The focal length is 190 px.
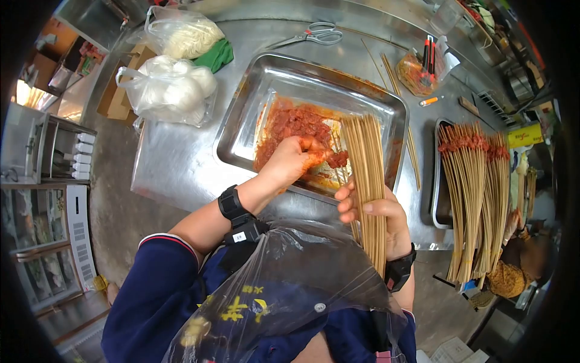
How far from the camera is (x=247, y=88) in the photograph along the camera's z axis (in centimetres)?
37.9

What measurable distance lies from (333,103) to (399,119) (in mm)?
168

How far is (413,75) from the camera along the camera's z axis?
1.130 ft

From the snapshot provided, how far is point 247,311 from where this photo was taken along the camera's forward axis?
13.5 cm

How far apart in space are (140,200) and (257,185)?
1332 millimetres

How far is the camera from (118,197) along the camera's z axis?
1.183 metres

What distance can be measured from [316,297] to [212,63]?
0.538 metres

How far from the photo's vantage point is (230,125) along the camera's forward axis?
1.234 ft

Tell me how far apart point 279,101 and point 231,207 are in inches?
10.45

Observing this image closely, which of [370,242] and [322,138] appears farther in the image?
[322,138]

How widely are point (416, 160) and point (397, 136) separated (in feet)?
0.304

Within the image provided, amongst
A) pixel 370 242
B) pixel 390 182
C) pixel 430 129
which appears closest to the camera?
pixel 370 242

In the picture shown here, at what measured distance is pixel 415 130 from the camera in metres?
0.394

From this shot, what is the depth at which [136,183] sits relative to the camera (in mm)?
419

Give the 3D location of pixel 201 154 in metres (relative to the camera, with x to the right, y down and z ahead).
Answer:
(-0.196, -0.060, 0.412)

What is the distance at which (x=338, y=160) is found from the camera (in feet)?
0.930

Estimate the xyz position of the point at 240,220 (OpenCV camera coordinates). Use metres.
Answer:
(-0.065, 0.061, 0.273)

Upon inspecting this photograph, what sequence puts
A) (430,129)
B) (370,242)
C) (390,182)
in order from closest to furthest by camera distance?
(370,242) → (390,182) → (430,129)

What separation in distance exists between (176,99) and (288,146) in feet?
0.775

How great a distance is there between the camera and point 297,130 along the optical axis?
0.360 metres

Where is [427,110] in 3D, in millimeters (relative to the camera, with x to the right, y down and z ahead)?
(416, -200, 391)
